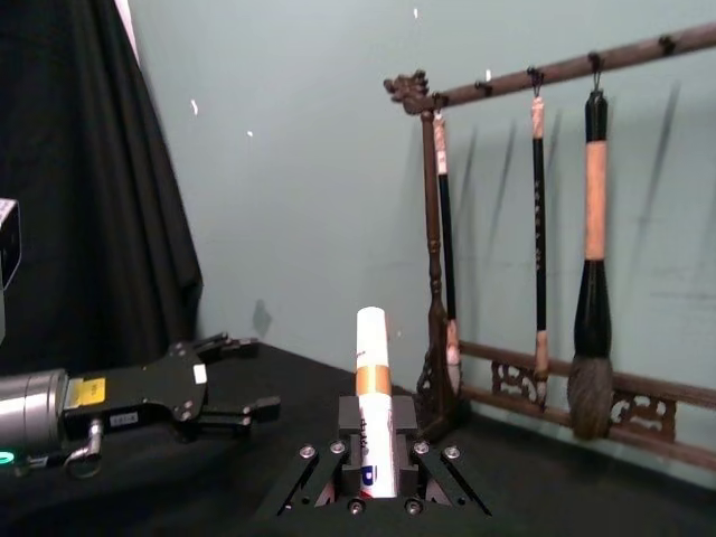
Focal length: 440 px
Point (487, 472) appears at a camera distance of 393 mm.
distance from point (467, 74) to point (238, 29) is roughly 438 mm
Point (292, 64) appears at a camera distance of 624 mm.
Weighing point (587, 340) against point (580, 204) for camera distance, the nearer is point (587, 340).
